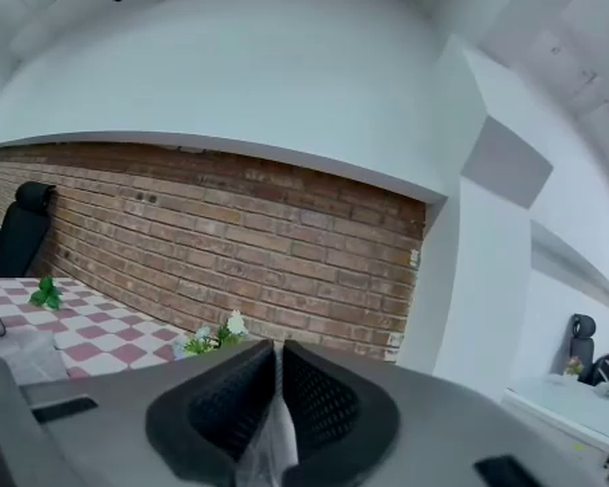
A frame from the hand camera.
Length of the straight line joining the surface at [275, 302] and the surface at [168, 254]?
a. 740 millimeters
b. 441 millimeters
b
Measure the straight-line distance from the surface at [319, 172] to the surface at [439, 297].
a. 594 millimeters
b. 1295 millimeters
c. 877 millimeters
a
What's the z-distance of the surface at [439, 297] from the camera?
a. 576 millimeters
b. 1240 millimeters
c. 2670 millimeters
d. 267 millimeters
a
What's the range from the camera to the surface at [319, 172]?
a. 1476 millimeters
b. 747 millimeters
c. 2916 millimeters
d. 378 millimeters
b
